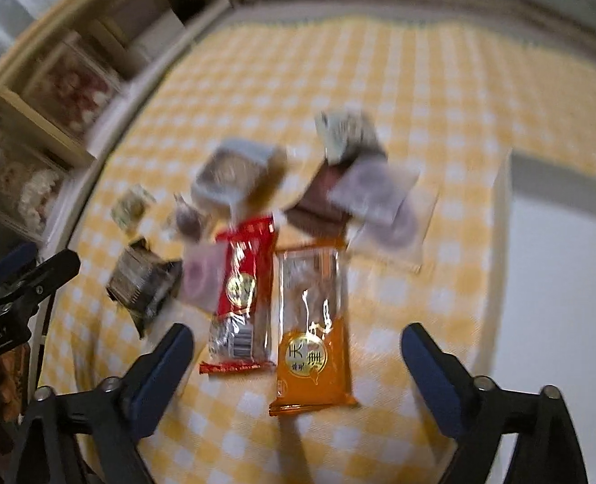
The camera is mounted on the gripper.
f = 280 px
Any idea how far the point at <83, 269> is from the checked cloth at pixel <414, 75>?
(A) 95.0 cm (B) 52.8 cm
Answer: B
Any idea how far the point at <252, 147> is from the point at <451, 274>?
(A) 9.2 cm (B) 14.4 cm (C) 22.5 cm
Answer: C
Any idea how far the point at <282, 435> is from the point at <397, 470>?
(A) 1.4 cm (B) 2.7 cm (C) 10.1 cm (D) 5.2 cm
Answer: C
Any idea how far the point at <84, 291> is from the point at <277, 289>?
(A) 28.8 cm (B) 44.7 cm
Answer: A
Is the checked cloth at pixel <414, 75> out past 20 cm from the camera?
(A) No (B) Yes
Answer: B
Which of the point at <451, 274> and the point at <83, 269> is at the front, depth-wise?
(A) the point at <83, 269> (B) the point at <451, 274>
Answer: B
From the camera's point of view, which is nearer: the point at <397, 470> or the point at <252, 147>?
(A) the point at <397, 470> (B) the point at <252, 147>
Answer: A
